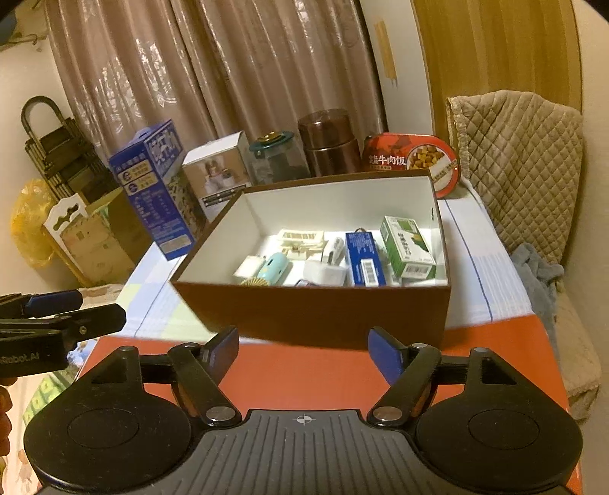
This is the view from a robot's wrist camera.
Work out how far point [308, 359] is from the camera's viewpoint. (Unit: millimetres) Roughly 355 mm from the viewpoint.
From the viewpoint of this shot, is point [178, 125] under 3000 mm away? Yes
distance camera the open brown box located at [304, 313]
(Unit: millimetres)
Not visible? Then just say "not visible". Maybe 310 mm.
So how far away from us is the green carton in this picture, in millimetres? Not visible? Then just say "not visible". It's about 392 mm away.
